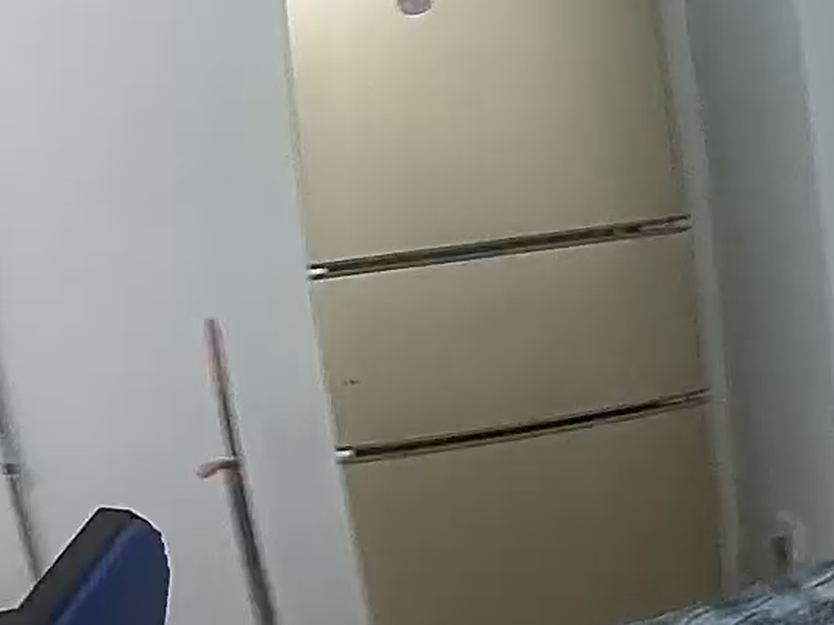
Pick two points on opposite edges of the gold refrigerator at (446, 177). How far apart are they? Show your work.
Physical size ≈ 51.2 cm
Edges: (300, 195), (675, 150)
Apparent size = √((675 − 300)² + (195 − 150)²) = 378 px
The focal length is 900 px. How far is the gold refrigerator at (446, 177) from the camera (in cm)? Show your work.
Distance = focal length × physical size ÷ apparent size = 900 × 51.2 ÷ 378 = 121.9 cm
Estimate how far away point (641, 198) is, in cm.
123.3
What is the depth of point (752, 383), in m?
1.697
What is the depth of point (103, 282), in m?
1.549
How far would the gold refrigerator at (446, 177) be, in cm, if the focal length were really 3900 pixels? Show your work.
Distance = focal length × physical size ÷ apparent size = 3900 × 51.2 ÷ 378 = 528.3 cm
